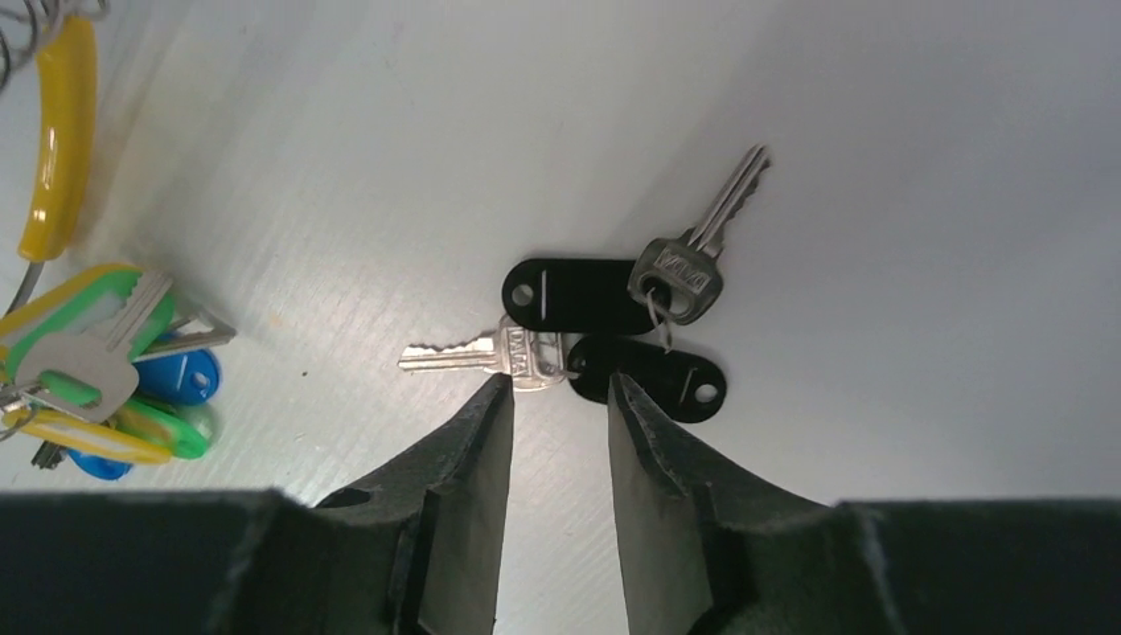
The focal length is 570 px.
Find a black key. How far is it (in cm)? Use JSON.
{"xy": [678, 377], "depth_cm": 16.9}
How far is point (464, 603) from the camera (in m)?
0.075
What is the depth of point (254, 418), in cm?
19.2
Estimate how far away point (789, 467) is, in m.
0.175
